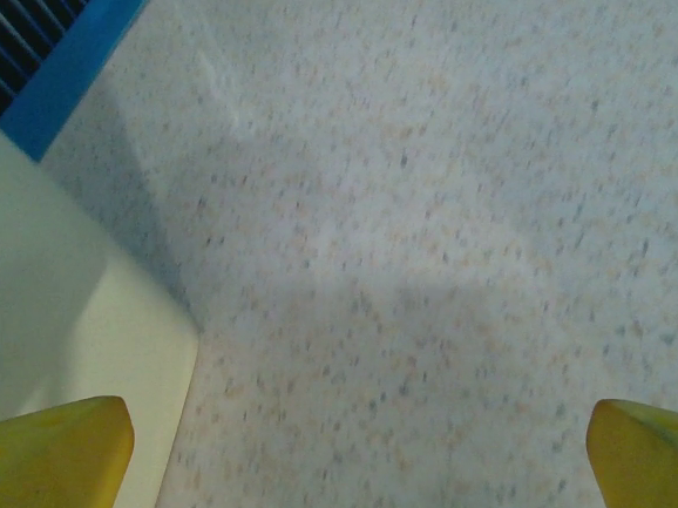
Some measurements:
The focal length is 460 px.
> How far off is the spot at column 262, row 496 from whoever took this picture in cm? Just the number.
15.8
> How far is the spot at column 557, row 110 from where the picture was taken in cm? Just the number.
21.9
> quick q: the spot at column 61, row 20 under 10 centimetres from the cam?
No.
